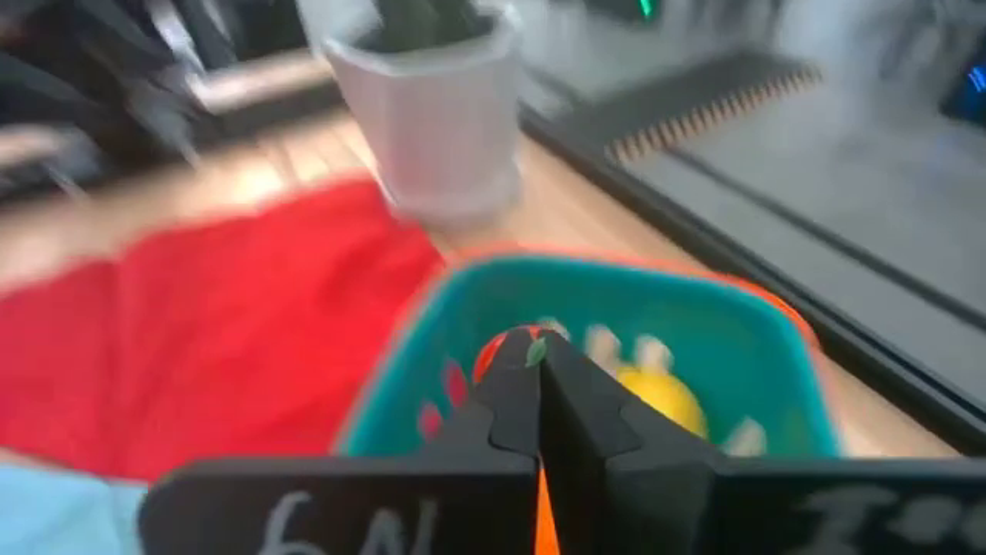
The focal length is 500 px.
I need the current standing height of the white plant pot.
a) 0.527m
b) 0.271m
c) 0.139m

c) 0.139m

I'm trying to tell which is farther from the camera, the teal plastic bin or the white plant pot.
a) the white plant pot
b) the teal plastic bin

a) the white plant pot

